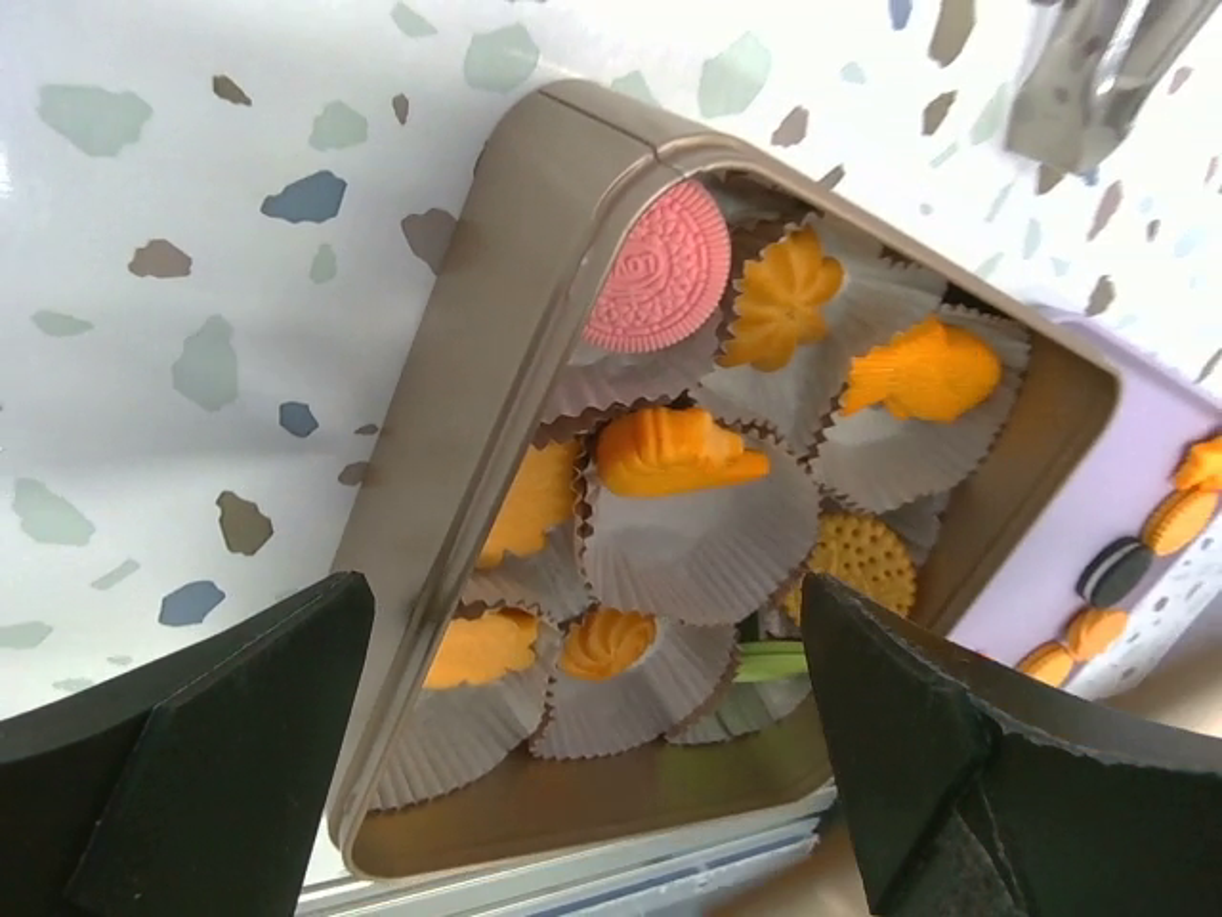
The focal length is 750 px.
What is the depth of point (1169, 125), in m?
0.248
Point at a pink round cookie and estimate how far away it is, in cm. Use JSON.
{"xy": [663, 287], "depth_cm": 16.3}
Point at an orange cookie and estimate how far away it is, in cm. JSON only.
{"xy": [1096, 629], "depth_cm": 46.2}
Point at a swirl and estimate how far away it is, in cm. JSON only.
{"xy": [608, 640], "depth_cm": 23.7}
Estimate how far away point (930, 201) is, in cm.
21.8
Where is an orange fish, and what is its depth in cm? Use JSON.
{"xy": [936, 371], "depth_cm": 23.0}
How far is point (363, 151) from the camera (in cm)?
14.4
